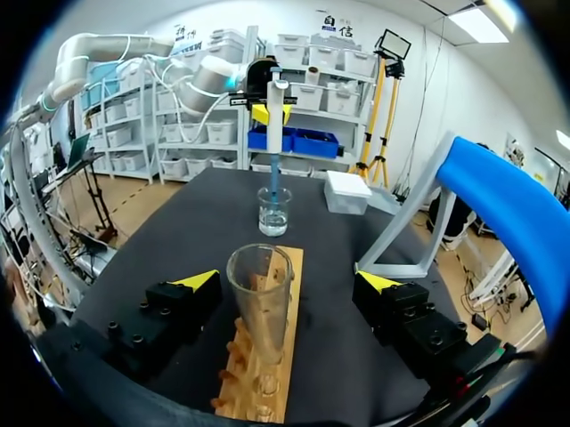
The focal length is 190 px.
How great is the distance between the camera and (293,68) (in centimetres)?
130.7

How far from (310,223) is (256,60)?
374mm

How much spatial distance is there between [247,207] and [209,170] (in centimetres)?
29.8

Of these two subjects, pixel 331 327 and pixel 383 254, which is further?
pixel 383 254

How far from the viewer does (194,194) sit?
1.603 ft

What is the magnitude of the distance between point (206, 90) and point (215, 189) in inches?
11.28

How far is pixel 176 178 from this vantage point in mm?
2022

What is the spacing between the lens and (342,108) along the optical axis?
1.471m

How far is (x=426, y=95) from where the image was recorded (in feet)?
5.199

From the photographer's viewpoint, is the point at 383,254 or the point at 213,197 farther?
the point at 213,197

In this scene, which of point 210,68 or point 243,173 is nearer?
point 210,68

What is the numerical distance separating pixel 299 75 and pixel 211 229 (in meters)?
2.006

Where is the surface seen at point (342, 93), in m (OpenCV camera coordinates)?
(0.463, -0.987, 1.363)

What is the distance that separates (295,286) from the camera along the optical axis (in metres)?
0.185

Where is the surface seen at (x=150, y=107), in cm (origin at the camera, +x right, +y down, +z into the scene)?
(-194.7, -142.6, 183.1)

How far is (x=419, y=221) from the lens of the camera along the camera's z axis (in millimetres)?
1964

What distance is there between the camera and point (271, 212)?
0.343 m
